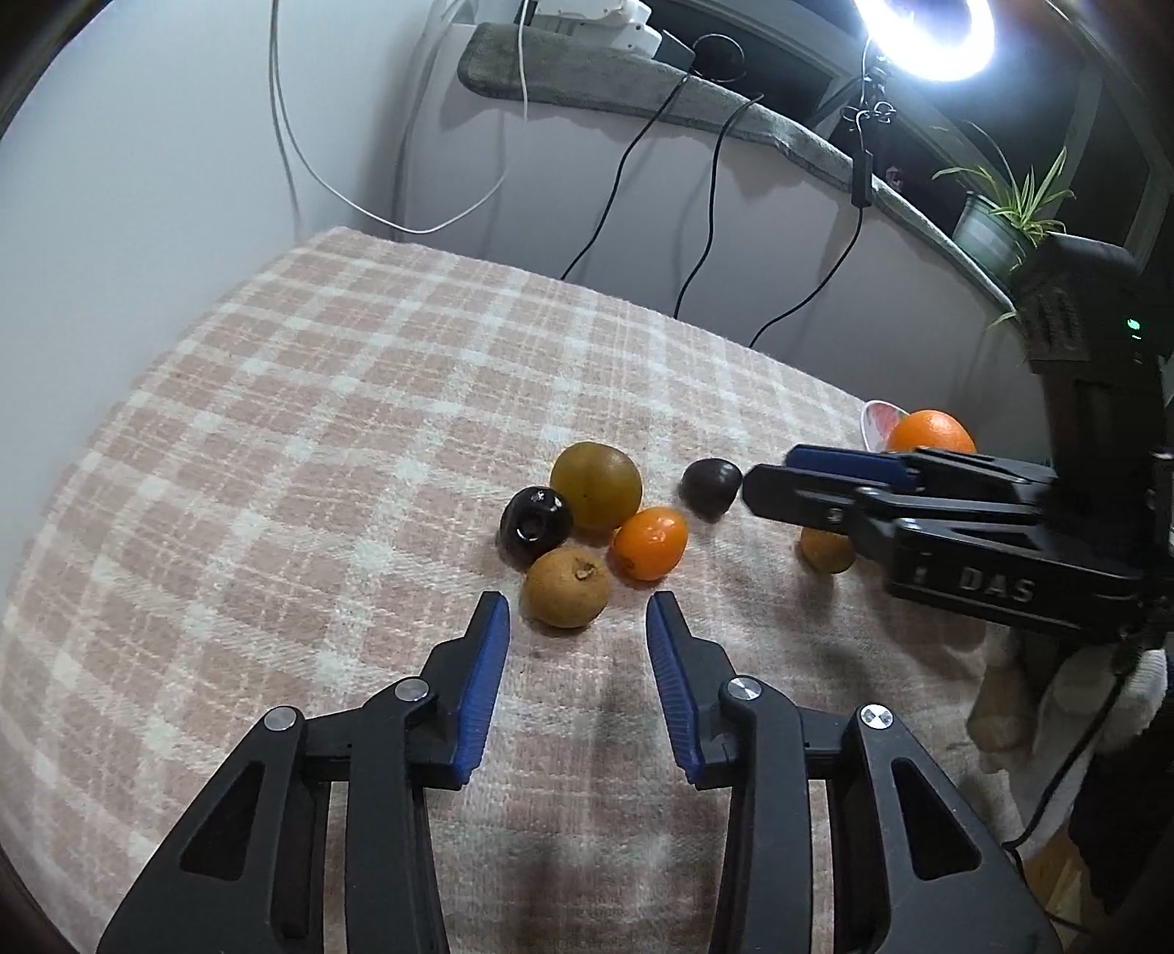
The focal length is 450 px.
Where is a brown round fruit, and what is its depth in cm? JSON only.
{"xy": [565, 599], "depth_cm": 12.7}
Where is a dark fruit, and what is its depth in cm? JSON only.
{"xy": [535, 525], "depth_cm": 14.2}
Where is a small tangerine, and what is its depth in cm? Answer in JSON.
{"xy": [650, 543], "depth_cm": 15.2}
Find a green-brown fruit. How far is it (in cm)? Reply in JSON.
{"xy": [596, 486], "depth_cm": 15.4}
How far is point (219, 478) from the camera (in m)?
0.13
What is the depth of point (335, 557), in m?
0.13
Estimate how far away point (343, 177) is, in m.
0.28
